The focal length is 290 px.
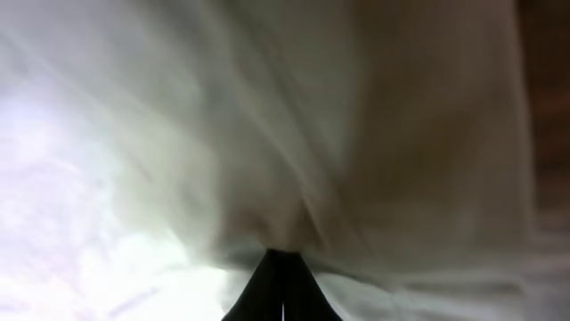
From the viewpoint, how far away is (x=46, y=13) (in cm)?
7.6
